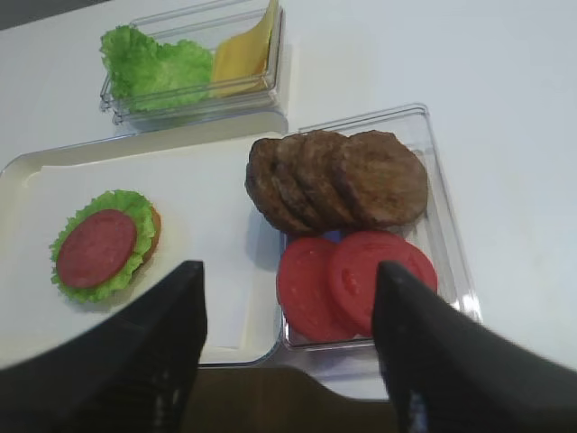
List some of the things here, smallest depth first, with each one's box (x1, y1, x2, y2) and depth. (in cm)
1. red tomato slice: [277, 238, 354, 342]; 32.5 cm
2. red tomato slice: [328, 231, 438, 336]; 33.5 cm
3. brown burger patty: [296, 130, 356, 229]; 34.3 cm
4. brown burger patty: [245, 138, 314, 235]; 34.3 cm
5. brown burger patty: [272, 134, 327, 231]; 35.7 cm
6. brown burger patty: [332, 131, 428, 228]; 36.2 cm
7. clear plastic tray: [283, 105, 481, 350]; 36.7 cm
8. brown burger patty: [142, 207, 161, 264]; 44.2 cm
9. green lettuce leaf: [50, 190, 156, 303]; 44.8 cm
10. white tray: [0, 112, 287, 367]; 47.6 cm
11. yellow cheese slice: [211, 0, 279, 97]; 47.8 cm
12. green lettuce leaf: [100, 25, 213, 111]; 51.1 cm
13. clear plastic tray: [100, 0, 288, 131]; 59.4 cm

